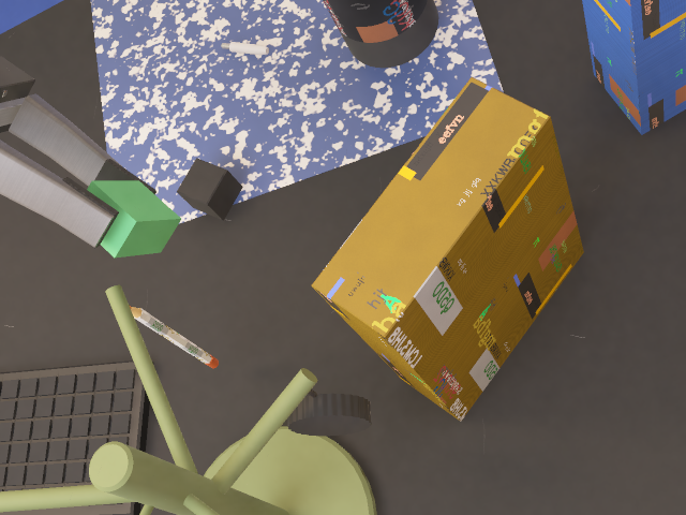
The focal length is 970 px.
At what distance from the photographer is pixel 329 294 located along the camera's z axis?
1.852ft

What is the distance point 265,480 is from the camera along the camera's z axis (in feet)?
2.437

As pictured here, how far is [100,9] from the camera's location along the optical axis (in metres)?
1.014

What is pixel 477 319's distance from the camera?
0.642 meters

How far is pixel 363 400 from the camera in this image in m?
0.627

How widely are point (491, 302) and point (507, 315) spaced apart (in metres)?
0.044

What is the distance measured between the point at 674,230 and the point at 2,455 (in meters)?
0.580

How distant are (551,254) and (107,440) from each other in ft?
1.282

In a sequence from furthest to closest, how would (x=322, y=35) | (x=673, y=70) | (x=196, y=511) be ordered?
(x=322, y=35) > (x=673, y=70) > (x=196, y=511)

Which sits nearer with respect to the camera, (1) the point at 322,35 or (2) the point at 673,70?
(2) the point at 673,70

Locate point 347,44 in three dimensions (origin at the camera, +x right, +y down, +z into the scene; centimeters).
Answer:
(0.4, -19.1, 86.9)

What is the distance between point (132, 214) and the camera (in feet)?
1.913

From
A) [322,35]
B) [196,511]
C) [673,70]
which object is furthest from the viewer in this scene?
[322,35]

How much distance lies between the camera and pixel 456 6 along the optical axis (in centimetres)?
87.2

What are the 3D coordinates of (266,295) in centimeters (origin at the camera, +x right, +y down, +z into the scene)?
(-6.5, 3.2, 82.1)

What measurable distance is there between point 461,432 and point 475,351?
8.4cm

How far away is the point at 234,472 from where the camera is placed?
0.609 meters

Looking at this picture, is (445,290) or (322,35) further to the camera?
(322,35)

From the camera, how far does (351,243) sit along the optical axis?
1.879 ft

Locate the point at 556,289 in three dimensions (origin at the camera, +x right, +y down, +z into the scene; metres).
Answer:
(0.164, 0.024, 0.740)

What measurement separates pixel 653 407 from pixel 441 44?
36.8 cm

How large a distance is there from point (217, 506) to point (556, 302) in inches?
11.87
